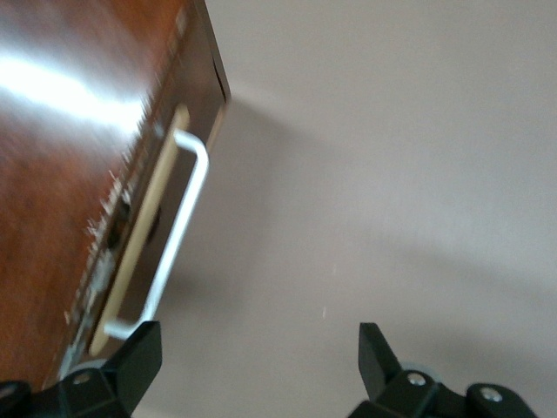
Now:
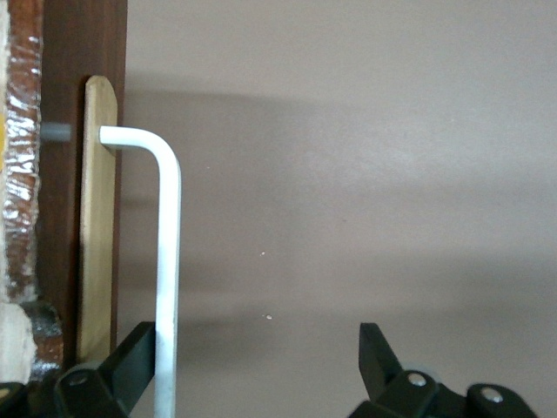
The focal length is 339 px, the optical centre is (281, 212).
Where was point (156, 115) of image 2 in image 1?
[297, 158]
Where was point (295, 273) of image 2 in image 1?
[351, 289]
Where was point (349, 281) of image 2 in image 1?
[384, 307]
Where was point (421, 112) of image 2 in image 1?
[469, 212]
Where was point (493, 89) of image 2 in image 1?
[524, 212]
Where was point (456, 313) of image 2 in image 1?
[448, 354]
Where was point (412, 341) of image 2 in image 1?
[412, 362]
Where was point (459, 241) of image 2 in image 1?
[466, 306]
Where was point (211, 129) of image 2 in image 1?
[329, 178]
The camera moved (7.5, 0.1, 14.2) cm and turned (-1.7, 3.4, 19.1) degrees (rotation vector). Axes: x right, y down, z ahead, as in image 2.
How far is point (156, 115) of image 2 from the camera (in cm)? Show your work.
Same point in image 1: (297, 158)
Lens distortion: small
Corrected for the turn = (297, 158) rotated by (1.7, -3.4, -19.1) degrees = (257, 149)
Disparity in x = 257 - 156 = 101 px
Pixels from centre = 257 - 281 = -24 px
Depth = (focal length * move right - pixels from centre * move ahead) / disparity = (339 * 7.5 - (-24) * 14.2) / 101 = (2542.5 - (-340.8)) / 101 = 2883.3 / 101 = 28.5 cm
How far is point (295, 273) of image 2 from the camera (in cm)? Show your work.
Same point in image 1: (351, 289)
Lens distortion: small
Corrected for the turn = (351, 289) rotated by (1.7, -3.4, -19.1) degrees = (350, 254)
Disparity in x = 350 - 295 = 55 px
Pixels from centre = 350 - 281 = 69 px
Depth = (focal length * move right - pixels from centre * move ahead) / disparity = (339 * 7.5 - 69 * 14.2) / 55 = (2542.5 - 979.8) / 55 = 1562.7 / 55 = 28.4 cm
